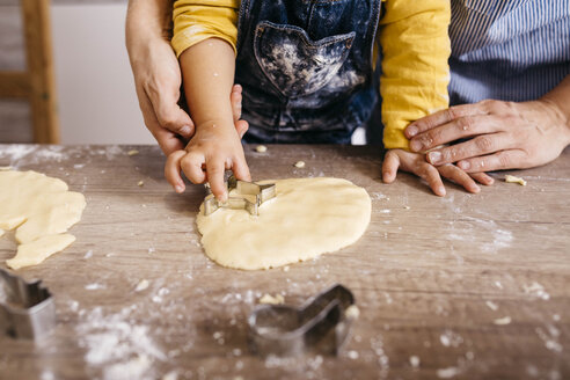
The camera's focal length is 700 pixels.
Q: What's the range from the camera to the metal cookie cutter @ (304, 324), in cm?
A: about 53.7 centimetres
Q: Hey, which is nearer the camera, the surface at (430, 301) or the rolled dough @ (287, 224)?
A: the surface at (430, 301)
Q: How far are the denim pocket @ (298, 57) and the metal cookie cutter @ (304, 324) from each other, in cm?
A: about 34.4 centimetres
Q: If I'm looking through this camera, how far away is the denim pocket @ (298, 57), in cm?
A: about 77.4 centimetres
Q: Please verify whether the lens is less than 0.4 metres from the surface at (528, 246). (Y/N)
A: N
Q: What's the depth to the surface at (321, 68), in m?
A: about 0.789 metres
